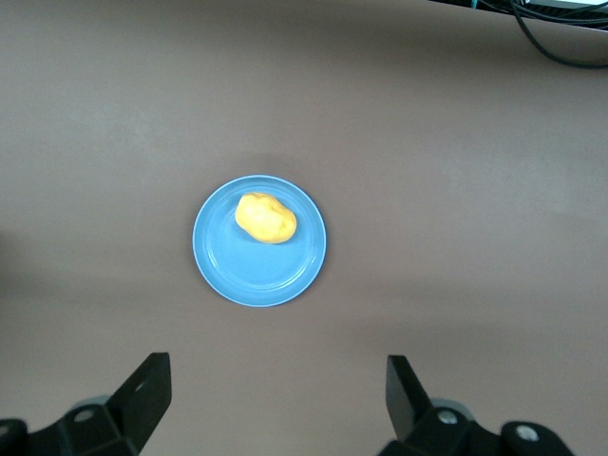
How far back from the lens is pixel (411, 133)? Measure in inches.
22.4 in

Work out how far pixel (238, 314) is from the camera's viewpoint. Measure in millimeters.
580 mm

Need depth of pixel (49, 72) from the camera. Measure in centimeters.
54.2 cm

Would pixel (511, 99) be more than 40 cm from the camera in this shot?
Yes

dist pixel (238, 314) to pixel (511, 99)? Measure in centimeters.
54.6 cm

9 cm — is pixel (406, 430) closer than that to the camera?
No

